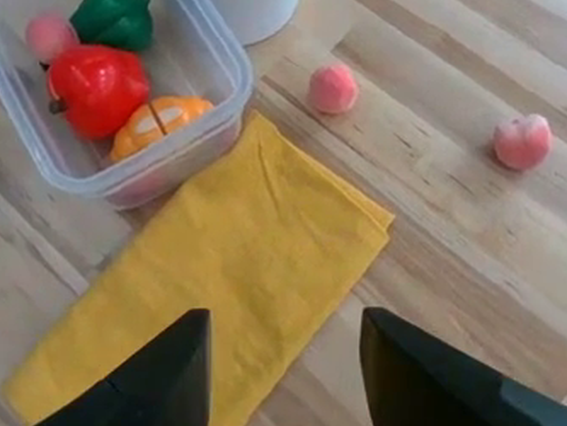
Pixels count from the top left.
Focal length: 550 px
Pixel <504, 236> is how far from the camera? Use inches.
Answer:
13.7 inches from the camera.
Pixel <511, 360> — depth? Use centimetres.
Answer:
Roughly 32.6 centimetres.
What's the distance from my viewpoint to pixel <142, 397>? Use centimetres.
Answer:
Maybe 6.7 centimetres.
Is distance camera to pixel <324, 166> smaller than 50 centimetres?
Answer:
yes
